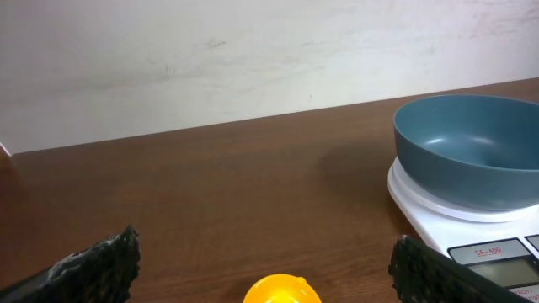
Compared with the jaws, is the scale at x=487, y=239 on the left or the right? For the scale at x=487, y=239, it's right.
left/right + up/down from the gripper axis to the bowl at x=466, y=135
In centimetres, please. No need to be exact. It's 25 centimetres right and 6 centimetres down.
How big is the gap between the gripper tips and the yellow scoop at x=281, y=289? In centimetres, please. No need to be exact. 16 centimetres, roughly.
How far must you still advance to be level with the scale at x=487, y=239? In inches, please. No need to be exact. About 5 inches, forward only.
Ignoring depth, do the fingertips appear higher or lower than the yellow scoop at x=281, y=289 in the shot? In the shot, the fingertips appear higher than the yellow scoop at x=281, y=289.
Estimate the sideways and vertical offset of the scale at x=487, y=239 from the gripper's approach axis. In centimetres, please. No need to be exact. Move 20 centimetres right and 11 centimetres down.
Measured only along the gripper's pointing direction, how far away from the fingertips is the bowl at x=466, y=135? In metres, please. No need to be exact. That'd be 0.25 metres.
